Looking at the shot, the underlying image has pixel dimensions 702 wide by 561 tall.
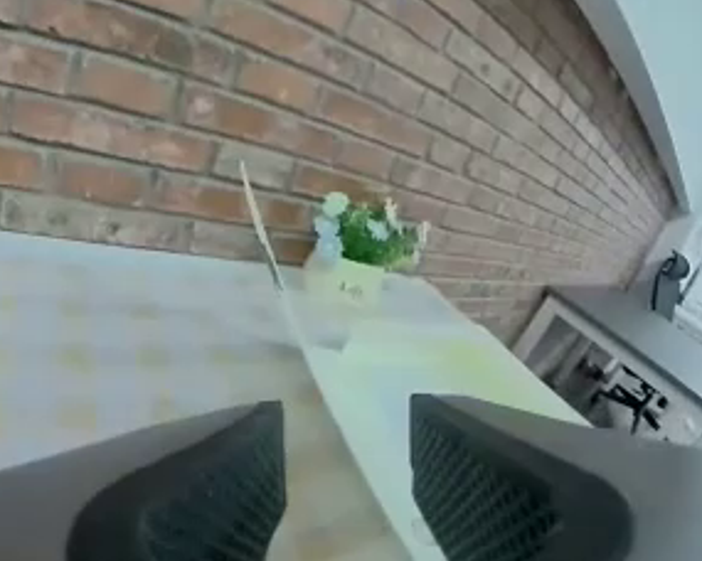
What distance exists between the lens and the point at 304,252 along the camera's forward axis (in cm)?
61.7

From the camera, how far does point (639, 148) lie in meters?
1.21

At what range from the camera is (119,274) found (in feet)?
1.34

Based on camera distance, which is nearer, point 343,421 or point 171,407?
point 171,407

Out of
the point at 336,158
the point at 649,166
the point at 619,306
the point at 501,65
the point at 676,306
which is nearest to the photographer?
the point at 336,158

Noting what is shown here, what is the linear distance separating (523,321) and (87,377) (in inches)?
55.50

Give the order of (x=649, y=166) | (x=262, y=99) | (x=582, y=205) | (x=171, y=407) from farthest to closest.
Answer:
(x=649, y=166), (x=582, y=205), (x=262, y=99), (x=171, y=407)

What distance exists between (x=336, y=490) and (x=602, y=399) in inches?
117.13

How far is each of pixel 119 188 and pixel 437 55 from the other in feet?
1.68

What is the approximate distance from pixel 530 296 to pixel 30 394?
137.1 centimetres

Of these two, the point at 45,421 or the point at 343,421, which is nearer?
the point at 45,421

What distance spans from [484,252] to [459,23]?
1.856ft

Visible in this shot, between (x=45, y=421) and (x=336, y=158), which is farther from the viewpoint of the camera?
(x=336, y=158)

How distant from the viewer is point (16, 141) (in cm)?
30.5

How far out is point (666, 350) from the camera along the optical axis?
1.20 meters

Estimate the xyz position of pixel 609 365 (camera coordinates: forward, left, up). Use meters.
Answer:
(2.615, -2.010, -0.710)

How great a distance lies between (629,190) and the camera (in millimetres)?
1366

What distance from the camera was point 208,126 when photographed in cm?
41.8

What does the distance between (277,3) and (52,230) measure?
39.6 centimetres

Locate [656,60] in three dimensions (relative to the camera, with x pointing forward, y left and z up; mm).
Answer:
(668, -758, 509)

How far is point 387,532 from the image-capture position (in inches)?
11.72

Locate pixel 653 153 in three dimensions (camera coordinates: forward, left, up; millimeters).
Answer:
(1340, -1354, 519)

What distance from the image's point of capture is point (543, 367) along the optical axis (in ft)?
6.27
